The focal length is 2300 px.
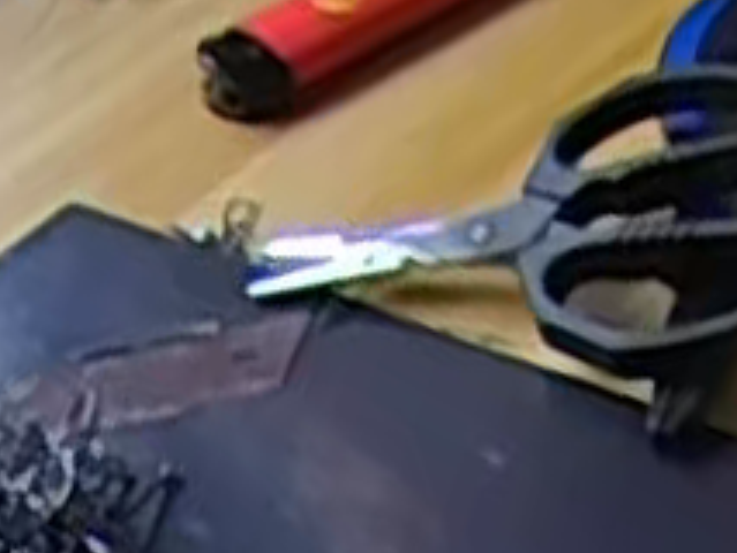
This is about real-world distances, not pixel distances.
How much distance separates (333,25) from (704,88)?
0.087 metres

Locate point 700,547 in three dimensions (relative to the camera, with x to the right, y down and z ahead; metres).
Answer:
(0.050, 0.041, 0.346)

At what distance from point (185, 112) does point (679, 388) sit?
0.136 metres

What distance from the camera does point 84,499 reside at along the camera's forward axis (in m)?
0.352

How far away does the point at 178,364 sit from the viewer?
0.395 meters

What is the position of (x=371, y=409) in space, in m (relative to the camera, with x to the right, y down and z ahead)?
(0.001, 0.022, 0.383)

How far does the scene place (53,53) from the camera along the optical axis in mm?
483

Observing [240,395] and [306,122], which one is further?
[306,122]

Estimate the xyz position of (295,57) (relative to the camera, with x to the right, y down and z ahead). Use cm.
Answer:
(-1.4, -4.4, 46.2)

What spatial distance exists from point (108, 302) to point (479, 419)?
75 mm

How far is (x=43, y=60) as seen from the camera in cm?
48.0

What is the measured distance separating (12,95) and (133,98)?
27 millimetres

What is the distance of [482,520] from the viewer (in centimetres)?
35.4

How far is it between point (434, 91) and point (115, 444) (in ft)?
0.414

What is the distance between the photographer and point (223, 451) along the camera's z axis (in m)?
0.375

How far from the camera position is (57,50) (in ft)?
1.585

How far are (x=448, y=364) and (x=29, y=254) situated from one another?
8.7 cm

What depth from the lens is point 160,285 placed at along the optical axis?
0.416 meters

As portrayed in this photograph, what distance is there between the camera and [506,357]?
1.277 ft
